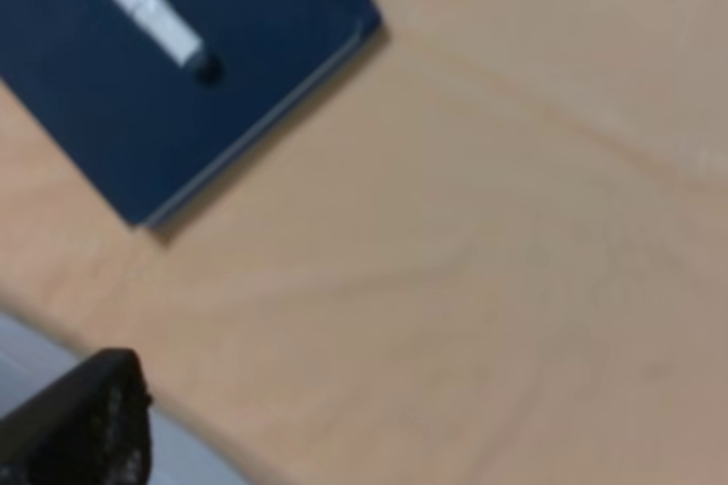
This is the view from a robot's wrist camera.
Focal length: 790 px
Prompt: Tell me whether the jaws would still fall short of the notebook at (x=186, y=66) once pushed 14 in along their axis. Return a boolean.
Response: false

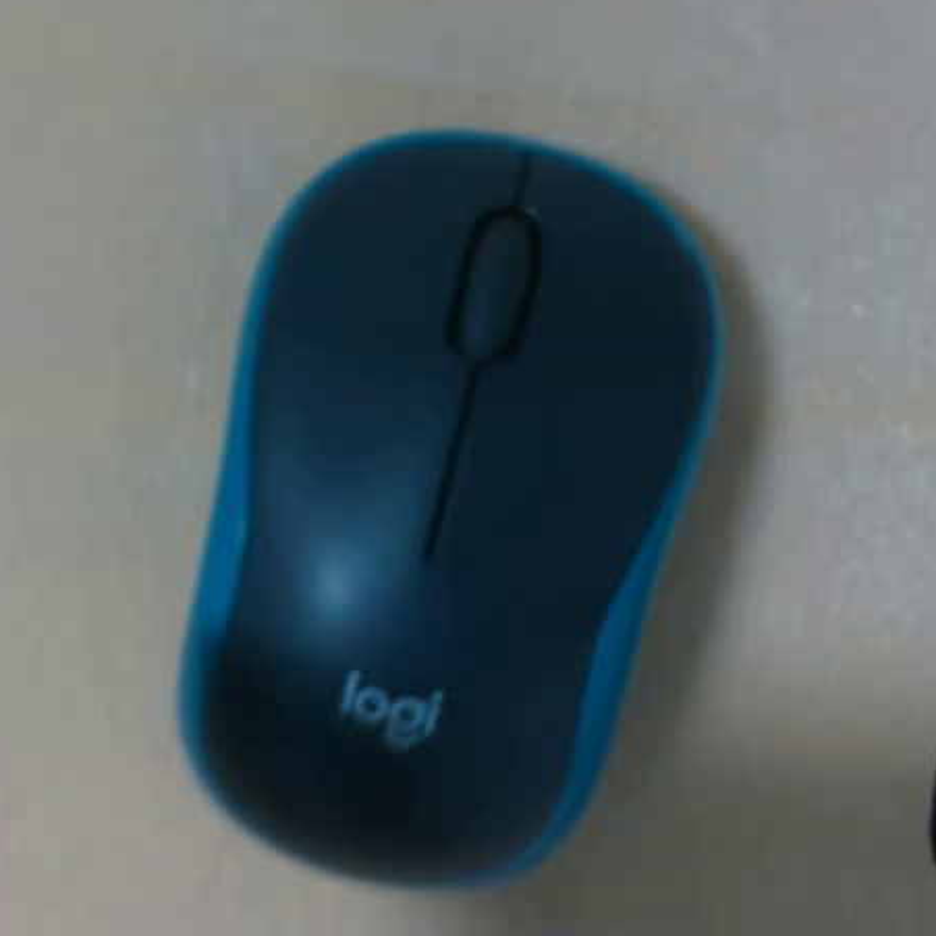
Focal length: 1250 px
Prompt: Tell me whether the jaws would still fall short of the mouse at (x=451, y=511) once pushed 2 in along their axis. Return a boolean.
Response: false

